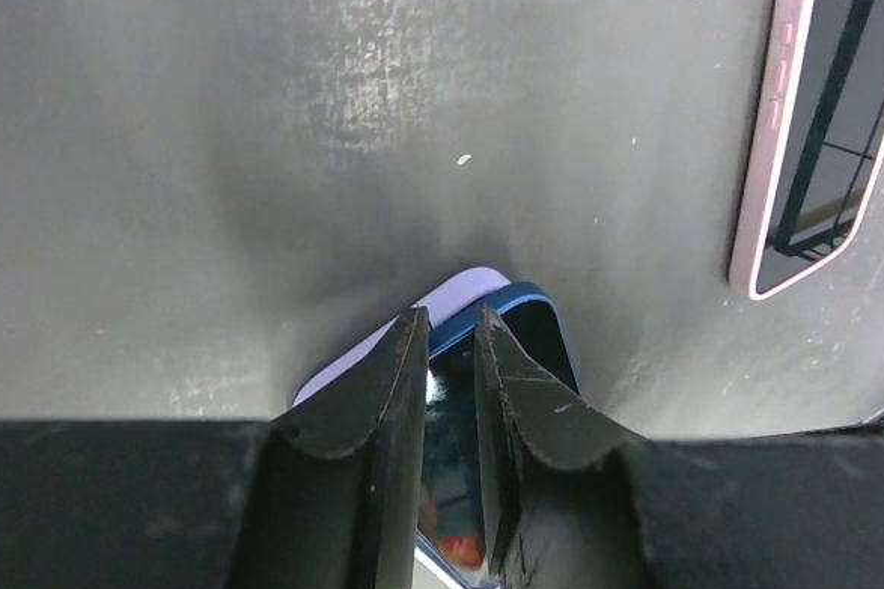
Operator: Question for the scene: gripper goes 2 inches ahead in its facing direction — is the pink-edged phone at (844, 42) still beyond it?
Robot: Yes.
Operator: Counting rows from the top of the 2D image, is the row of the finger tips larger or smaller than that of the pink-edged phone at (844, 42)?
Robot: Larger.
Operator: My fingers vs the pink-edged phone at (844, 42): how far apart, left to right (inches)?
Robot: right by 5.3
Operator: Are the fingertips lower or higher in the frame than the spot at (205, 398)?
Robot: Higher.
